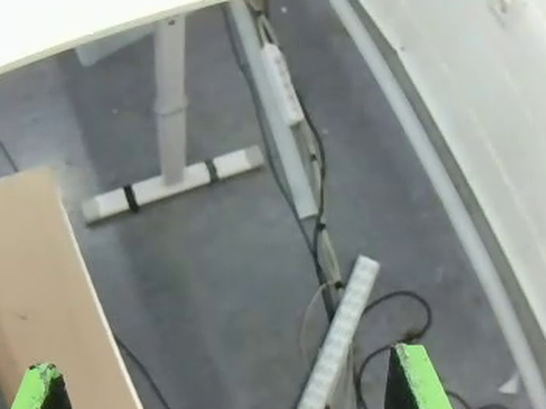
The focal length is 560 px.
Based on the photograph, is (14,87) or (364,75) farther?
(364,75)

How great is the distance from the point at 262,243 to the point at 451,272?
55.2cm

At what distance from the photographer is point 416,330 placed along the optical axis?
1.49 meters

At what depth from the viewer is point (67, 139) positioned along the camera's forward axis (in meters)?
1.52

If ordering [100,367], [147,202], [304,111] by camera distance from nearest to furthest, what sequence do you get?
1. [100,367]
2. [147,202]
3. [304,111]

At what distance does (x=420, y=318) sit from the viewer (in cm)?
150.8

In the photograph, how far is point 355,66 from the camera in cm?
174.5

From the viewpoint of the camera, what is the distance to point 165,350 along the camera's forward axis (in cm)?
137.8

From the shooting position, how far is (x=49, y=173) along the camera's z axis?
550mm

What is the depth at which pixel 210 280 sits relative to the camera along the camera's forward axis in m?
1.45

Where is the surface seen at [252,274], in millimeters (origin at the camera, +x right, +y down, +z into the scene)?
(-52, 182, 1474)

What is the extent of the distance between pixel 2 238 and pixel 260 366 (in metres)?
0.99

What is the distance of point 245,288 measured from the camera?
4.789 feet

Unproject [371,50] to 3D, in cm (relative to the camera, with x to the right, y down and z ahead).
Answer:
(31.5, -49.4, 176.0)

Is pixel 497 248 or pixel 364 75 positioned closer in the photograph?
pixel 497 248

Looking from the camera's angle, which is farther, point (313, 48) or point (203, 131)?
point (313, 48)

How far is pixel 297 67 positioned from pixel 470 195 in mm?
646

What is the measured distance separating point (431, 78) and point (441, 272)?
1.851 feet

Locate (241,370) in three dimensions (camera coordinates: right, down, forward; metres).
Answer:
(-0.077, 0.420, 1.393)

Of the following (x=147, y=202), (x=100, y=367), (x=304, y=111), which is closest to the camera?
(x=100, y=367)

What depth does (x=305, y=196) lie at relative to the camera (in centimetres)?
155.1

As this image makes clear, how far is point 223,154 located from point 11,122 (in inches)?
24.59

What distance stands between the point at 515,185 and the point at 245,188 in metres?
0.73
